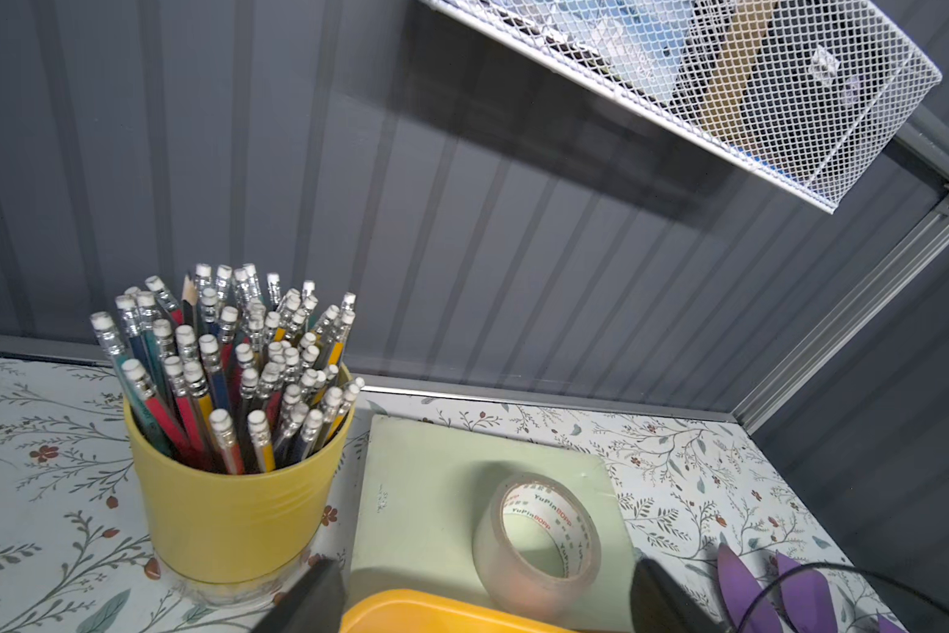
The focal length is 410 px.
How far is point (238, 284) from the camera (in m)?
0.25
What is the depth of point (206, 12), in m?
0.29
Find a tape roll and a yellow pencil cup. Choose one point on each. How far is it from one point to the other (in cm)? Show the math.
Tape roll: at (527, 592), depth ≈ 30.5 cm
Yellow pencil cup: at (234, 528), depth ≈ 22.2 cm
Gap in the image plane ≈ 18.5 cm
Depth gap = 30.5 - 22.2 = 8.3 cm
Total distance = √(gap in the image plane² + depth gap²) = √(18.5² + 8.3²) = 20.3 cm
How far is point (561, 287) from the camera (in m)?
0.52
